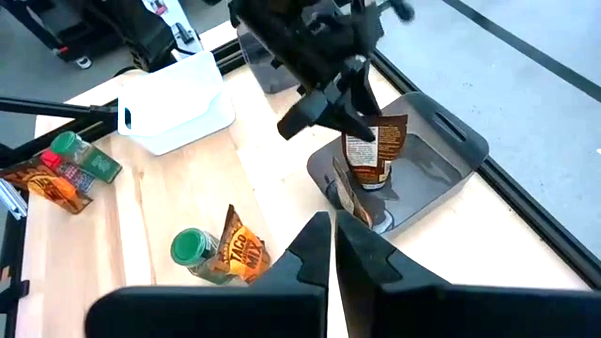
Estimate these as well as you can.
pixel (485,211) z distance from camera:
39.8 centimetres
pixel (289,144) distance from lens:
52.7 centimetres
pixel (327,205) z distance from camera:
45.4 centimetres
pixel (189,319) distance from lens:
3.6 centimetres
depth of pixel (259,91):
61.2 centimetres
